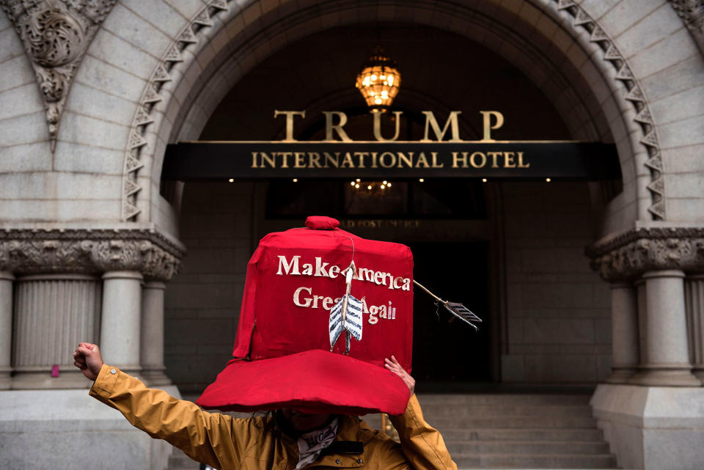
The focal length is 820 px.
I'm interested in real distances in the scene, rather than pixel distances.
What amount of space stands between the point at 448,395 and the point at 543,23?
601cm

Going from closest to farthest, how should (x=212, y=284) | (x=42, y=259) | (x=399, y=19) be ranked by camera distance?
(x=42, y=259), (x=399, y=19), (x=212, y=284)

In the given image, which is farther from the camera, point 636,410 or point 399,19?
point 399,19

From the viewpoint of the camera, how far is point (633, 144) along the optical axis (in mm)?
11336

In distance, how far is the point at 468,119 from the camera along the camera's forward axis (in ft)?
58.6

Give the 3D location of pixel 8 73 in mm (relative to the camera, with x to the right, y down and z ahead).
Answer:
(-4735, -2223, 11312)

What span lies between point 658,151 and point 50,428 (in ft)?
29.0

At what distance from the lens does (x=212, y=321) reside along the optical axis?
56.6ft

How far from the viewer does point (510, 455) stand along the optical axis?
11633mm

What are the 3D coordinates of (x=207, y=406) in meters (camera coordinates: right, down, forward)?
(-0.60, 0.72, 3.43)

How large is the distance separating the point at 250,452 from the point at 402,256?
46.1 inches

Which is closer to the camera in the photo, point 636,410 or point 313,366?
point 313,366

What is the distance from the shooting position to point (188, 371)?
17047mm

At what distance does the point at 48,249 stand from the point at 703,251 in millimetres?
8694

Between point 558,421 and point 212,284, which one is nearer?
point 558,421

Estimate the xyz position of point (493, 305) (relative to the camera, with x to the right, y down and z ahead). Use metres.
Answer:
(3.06, 1.53, 17.80)

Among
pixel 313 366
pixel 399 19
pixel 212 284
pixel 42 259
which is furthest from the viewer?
pixel 212 284

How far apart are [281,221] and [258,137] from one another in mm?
1899

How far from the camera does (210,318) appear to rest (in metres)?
17.3

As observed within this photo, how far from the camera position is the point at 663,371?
10891mm

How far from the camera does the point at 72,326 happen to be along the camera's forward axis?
11.0 meters

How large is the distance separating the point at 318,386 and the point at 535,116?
1521 centimetres

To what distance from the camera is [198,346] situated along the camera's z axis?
675 inches
